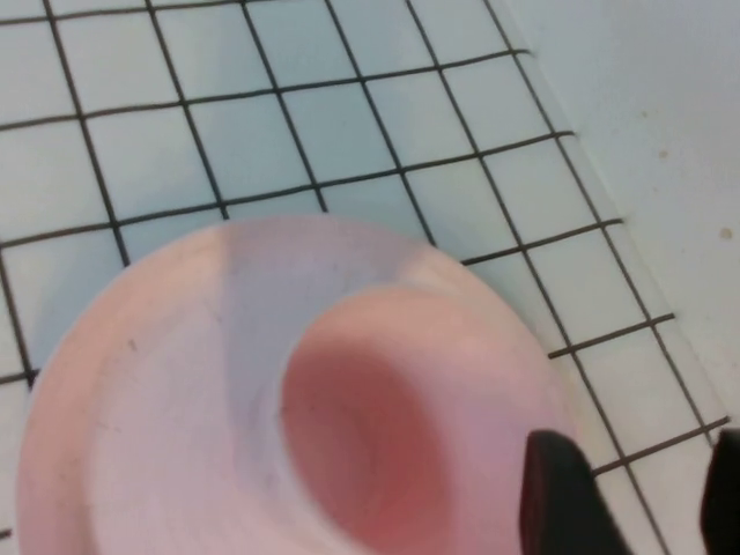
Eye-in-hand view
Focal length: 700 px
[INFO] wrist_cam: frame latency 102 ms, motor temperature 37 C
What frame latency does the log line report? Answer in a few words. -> 102 ms
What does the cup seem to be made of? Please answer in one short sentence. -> It looks like smooth plastic or glazed ceramic.
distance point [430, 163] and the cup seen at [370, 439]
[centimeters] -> 12 cm
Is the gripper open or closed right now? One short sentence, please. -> The gripper is open, with its two fingers apart.
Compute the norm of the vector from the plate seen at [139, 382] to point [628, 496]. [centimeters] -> 19 cm
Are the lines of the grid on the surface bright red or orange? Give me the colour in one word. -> Black
